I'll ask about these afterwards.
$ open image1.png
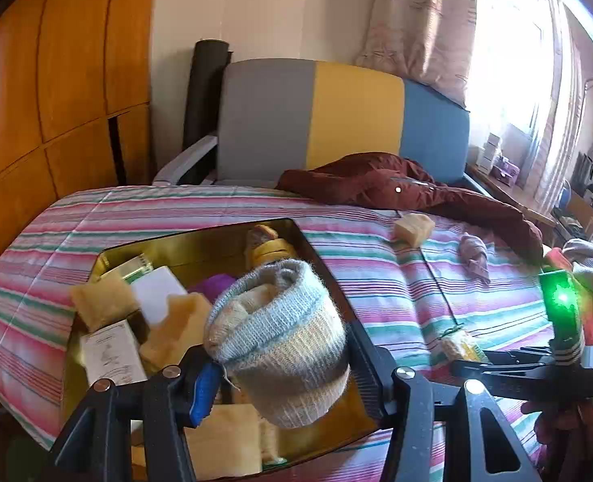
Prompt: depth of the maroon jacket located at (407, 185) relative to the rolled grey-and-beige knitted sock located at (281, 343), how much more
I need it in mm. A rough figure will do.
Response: 404 millimetres

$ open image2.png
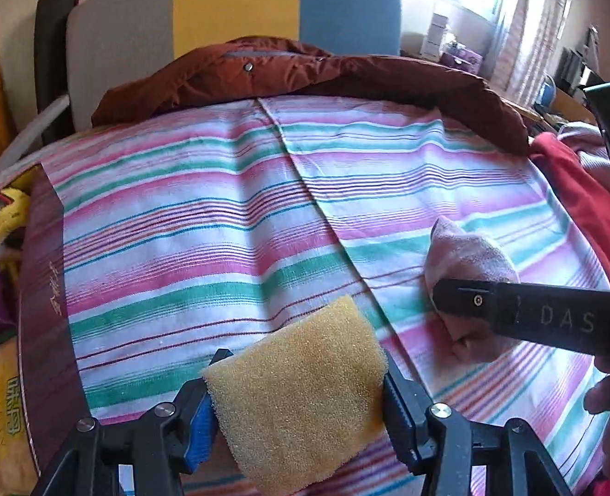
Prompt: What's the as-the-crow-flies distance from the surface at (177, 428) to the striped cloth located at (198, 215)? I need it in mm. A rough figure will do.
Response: 154 millimetres

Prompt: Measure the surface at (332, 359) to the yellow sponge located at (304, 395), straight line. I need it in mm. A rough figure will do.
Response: 16 millimetres

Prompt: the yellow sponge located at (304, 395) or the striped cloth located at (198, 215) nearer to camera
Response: the yellow sponge

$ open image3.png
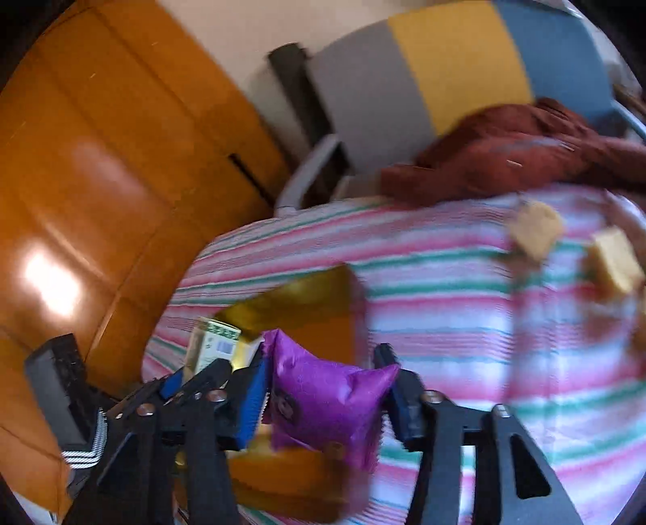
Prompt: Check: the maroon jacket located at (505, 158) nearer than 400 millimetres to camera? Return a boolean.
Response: true

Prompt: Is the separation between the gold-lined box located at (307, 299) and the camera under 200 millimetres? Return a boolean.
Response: false

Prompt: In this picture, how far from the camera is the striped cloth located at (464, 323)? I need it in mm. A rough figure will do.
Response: 221 millimetres

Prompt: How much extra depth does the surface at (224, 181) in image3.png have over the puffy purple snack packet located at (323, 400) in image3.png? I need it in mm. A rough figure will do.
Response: 933 millimetres

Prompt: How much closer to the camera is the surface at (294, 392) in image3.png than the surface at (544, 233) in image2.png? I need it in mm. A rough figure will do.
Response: 157 millimetres

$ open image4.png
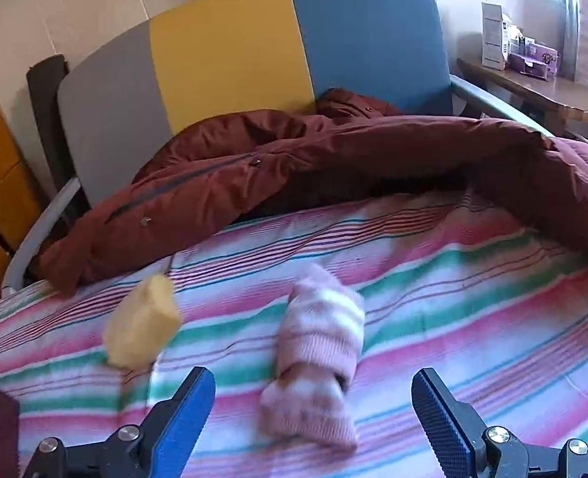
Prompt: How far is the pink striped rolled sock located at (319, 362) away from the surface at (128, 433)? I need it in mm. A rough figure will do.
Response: 112 millimetres

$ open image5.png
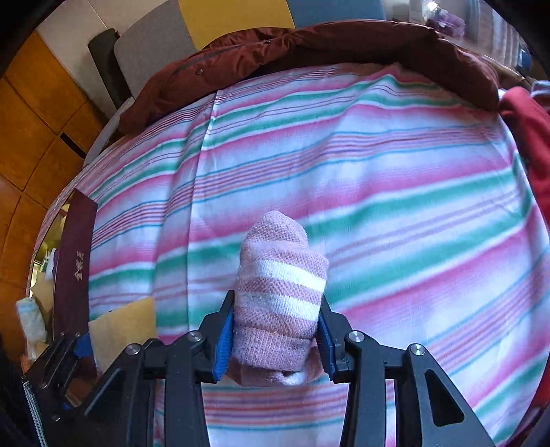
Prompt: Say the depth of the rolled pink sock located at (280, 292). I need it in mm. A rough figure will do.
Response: 90 millimetres

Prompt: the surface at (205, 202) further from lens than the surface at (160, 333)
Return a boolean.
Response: true

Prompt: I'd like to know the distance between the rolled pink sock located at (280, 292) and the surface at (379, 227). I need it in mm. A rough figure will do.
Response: 89 millimetres

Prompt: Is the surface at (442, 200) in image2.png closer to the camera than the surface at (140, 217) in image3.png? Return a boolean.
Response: true

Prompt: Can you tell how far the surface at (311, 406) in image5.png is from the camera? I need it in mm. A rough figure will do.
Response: 97 millimetres

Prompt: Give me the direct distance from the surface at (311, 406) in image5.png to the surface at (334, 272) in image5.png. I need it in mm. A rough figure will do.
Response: 87 millimetres

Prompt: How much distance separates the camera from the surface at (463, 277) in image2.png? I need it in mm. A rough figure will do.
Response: 140 millimetres

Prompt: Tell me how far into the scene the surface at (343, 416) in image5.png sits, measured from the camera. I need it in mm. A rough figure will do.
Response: 90 millimetres

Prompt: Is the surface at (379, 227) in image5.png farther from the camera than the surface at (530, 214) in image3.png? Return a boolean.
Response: false

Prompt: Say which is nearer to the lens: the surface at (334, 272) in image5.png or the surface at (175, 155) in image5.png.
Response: the surface at (334, 272) in image5.png

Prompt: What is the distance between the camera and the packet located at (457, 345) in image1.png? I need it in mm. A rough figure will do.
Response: 215 millimetres

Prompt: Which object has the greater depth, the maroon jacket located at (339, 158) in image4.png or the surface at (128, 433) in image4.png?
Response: the maroon jacket located at (339, 158) in image4.png

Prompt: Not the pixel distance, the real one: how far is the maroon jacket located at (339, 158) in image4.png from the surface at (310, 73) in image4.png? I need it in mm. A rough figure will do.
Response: 528 millimetres

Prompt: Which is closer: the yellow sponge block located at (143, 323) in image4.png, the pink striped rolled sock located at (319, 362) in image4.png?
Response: the pink striped rolled sock

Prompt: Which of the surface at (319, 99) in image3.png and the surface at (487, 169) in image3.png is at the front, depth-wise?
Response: the surface at (487, 169) in image3.png

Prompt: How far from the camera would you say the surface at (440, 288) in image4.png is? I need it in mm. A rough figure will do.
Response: 210 millimetres

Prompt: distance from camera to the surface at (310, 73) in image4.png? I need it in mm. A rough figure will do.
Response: 681 millimetres

